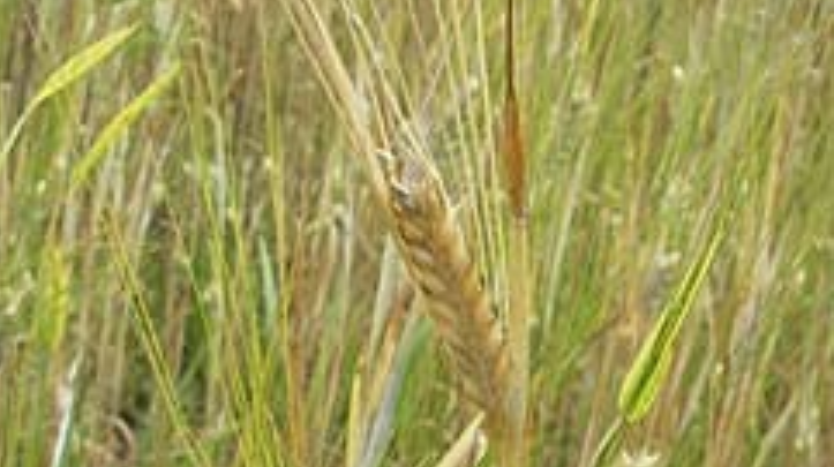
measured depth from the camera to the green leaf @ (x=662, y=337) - 93.5cm
